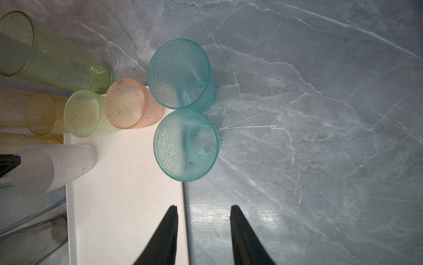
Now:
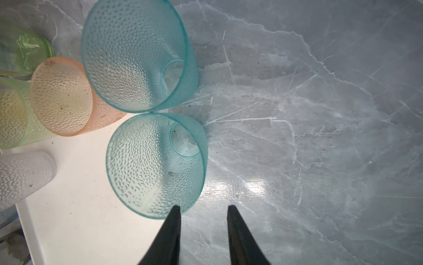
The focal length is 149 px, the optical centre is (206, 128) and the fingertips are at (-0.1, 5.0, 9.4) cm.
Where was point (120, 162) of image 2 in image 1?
[160, 144]
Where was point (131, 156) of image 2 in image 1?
[166, 143]
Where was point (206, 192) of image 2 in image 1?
[217, 187]
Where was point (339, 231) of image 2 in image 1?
[341, 232]
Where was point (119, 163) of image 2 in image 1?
[159, 144]
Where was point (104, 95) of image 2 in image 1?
[157, 98]
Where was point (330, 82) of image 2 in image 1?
[318, 98]
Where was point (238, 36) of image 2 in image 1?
[244, 66]
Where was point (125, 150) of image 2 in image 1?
[163, 137]
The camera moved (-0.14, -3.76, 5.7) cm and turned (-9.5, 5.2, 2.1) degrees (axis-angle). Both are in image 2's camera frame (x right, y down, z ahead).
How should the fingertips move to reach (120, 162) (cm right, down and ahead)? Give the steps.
In image 1: (160, 144)
Lens distortion: small
Without the rotation = (160, 144) rotated by (9.5, -5.2, -2.1) degrees = (145, 121)
Shift in y = 121 - 162 = -41 px
Pixels from centre = 121 - 128 = -7 px
Depth = (focal length · move down - pixels from centre · move ahead) / shift = (149 · (-3.76) - (-7) · 5.7) / (-41) = (-560.24 - (-39.9)) / (-41) = -520.34 / (-41) = 12.7 cm
Right of the camera ≈ -7.3 cm
Down from the camera ≈ 2.7 cm
From the fingertips = (right, down, depth) - fingertips = (-7.3, 2.7, 12.7) - (-0.1, 5.0, 9.4) = (-7.2, -2.3, 3.3) cm
Is that point where the fingertips would close? no
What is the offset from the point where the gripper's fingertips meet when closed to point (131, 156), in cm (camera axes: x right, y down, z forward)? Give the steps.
In image 1: (166, 143)
Lens distortion: small
Without the rotation = (166, 143) rotated by (9.5, -5.2, -2.1) degrees = (151, 120)
Shift in y = 120 - 156 = -36 px
Pixels from centre = 120 - 128 = -8 px
Depth = (focal length · move down - pixels from centre · move ahead) / shift = (149 · (-3.76) - (-8) · 5.7) / (-36) = (-560.24 - (-45.6)) / (-36) = -514.64 / (-36) = 14.3 cm
Right of the camera = (x - centre x) · depth / focal length = (131 - 206) · 14.3 / 149 = -7.2 cm
Down from the camera = (y - centre y) · depth / focal length = (156 - 128) · 14.3 / 149 = 2.7 cm
From the fingertips = (right, down, depth) - fingertips = (-7.2, 2.7, 14.3) - (-0.1, 5.0, 9.4) = (-7.1, -2.3, 4.9) cm
Is that point where the fingertips would close? no
